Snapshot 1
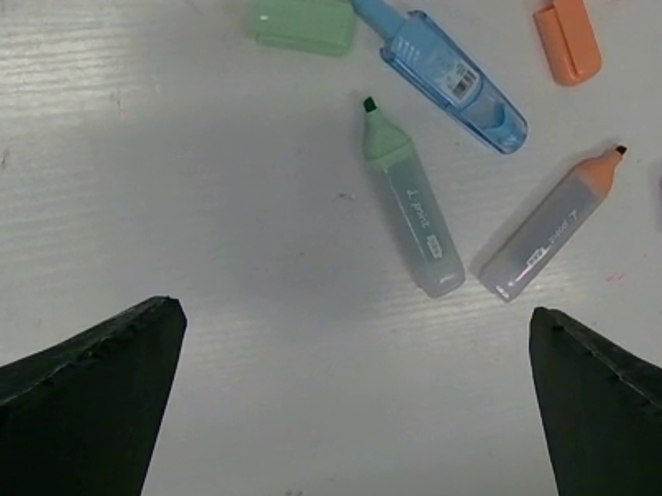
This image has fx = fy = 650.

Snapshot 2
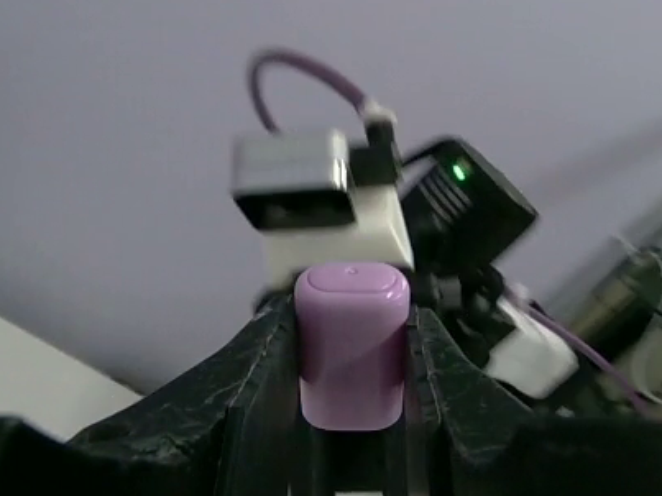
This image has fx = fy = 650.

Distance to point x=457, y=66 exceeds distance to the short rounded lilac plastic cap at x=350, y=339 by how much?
56.2 centimeters
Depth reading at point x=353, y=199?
24.9 centimeters
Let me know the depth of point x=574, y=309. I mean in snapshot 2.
83.0 centimeters
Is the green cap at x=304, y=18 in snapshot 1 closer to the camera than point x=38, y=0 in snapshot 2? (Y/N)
Y
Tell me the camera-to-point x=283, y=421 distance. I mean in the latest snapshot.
11.5 centimeters
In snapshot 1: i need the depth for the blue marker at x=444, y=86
29.0 centimeters
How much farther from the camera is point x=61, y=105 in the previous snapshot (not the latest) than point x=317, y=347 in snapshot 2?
13.4 centimeters
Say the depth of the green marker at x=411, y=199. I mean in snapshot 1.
30.1 centimeters
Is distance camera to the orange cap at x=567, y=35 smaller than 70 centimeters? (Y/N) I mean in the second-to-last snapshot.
Y
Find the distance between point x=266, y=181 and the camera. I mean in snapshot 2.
22.9 centimeters
